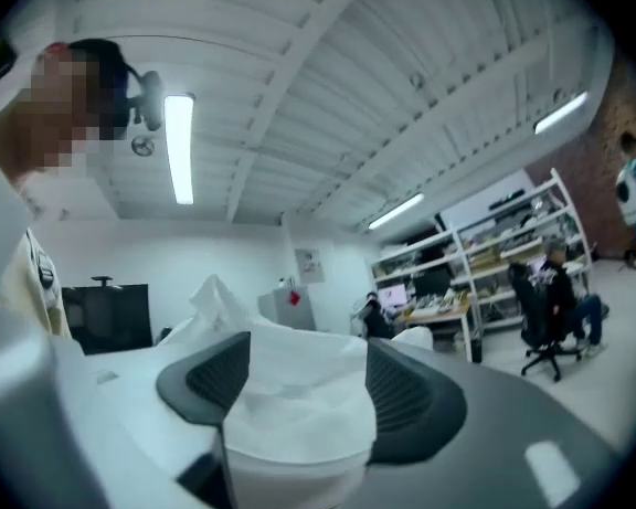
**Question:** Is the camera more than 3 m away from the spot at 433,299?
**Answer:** no

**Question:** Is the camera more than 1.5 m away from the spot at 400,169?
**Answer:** yes

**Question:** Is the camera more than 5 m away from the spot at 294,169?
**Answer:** no

